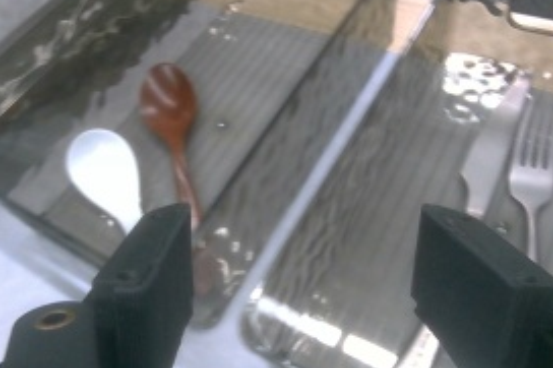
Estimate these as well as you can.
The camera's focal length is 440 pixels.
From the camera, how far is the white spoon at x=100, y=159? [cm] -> ~29.0 centimetres
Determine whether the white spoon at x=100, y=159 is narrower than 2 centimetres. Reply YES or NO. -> NO
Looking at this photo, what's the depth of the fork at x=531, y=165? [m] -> ~0.260 metres
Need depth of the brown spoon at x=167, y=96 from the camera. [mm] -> ~310 millimetres
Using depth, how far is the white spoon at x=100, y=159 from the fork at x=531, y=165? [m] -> ~0.267 metres
